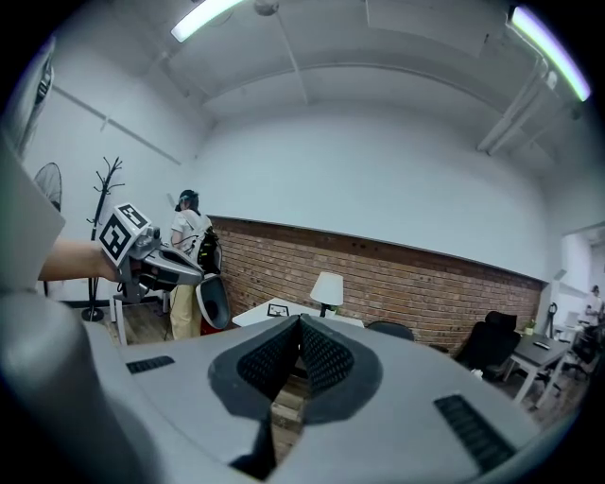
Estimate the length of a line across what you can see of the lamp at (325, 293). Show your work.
Actual size ~ 20.0 cm
Edge pixels: (310, 293), (342, 293)
Size in pixels = 342 - 310 = 32 px
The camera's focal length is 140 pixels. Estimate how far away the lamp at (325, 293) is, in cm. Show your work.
Depth = focal length * actual size / size in pixels = 140 * 20.0 / 32 = 87.5 cm
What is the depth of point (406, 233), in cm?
95.6
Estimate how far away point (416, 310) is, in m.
0.955
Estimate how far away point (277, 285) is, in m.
1.303
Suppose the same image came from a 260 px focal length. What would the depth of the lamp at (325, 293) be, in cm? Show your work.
Depth = focal length * actual size / size in pixels = 260 * 20.0 / 32 = 162.5 cm
